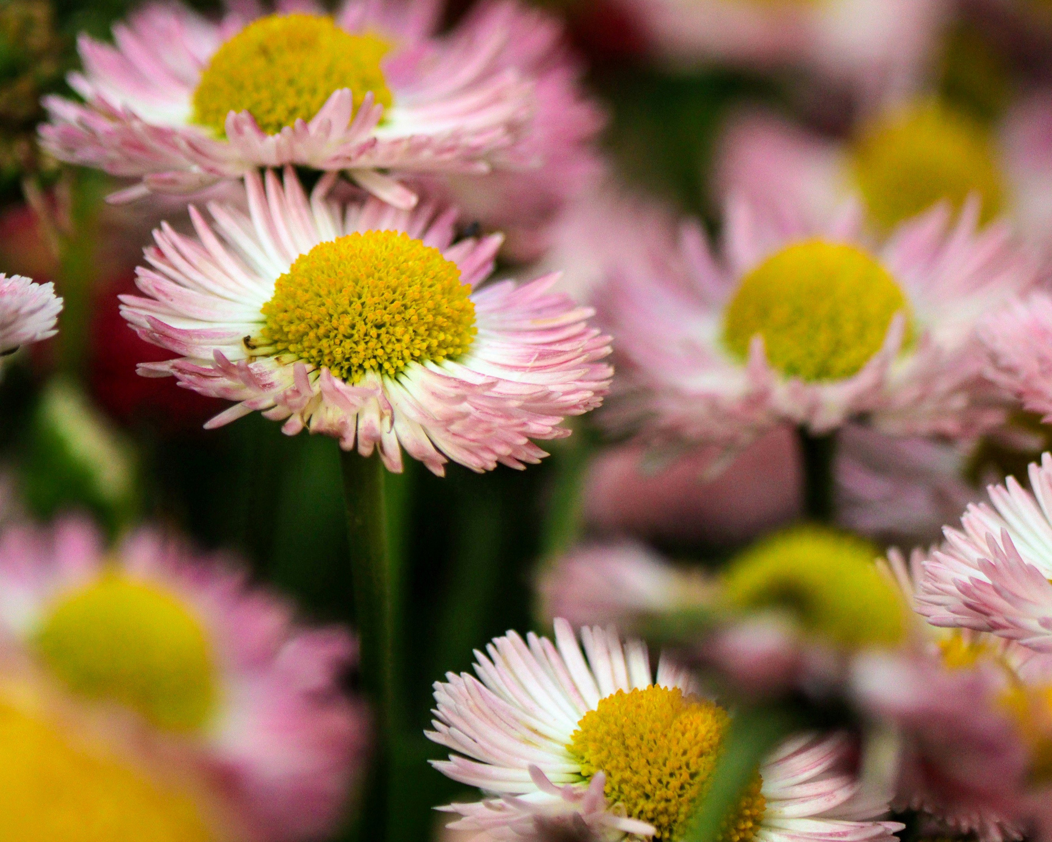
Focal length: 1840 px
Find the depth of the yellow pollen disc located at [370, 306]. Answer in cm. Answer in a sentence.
The estimated depth of the yellow pollen disc located at [370, 306] from the camera is 12.1 cm.
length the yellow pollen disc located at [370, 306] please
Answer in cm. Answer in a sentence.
At full length, the yellow pollen disc located at [370, 306] measures close to 1.4 cm.
